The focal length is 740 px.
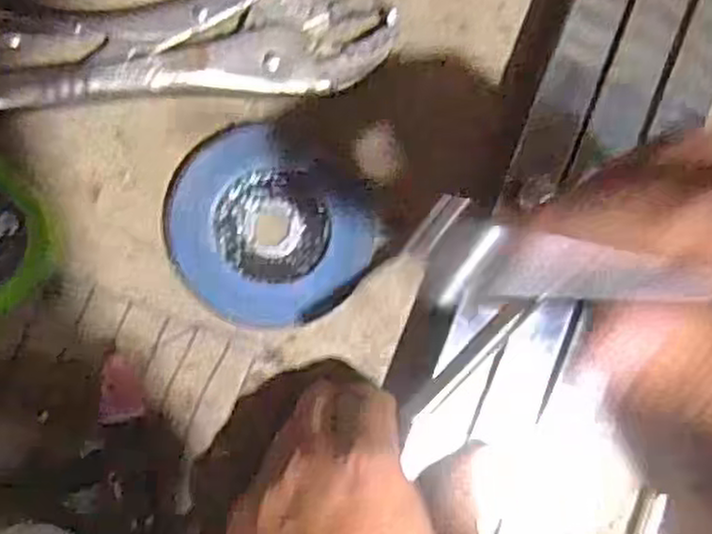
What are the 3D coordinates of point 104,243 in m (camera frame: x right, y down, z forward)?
(-0.122, -0.011, 0.355)

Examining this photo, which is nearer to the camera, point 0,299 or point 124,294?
point 0,299

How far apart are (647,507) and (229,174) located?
266 mm

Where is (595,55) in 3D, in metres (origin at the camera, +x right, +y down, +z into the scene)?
(0.110, -0.097, 0.345)

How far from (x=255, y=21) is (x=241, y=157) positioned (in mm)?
65

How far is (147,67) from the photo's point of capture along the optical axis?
1.115 feet

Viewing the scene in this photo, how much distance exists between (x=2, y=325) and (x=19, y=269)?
0.145 ft

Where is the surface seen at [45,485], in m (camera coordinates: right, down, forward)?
(-0.146, 0.103, 0.346)

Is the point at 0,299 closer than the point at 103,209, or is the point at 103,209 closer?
the point at 0,299

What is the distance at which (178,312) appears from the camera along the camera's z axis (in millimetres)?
360

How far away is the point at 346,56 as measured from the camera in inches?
13.94

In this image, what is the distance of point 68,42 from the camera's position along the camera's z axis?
345mm

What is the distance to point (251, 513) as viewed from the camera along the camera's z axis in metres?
0.31

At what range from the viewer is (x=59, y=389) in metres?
0.35

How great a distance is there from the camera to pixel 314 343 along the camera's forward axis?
1.206 ft

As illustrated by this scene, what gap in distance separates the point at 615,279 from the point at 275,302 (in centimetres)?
20.1

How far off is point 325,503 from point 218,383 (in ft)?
0.33

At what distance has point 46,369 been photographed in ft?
1.15

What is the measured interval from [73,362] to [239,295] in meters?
0.09

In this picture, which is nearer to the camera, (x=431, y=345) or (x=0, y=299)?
(x=0, y=299)

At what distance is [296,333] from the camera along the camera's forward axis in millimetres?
365
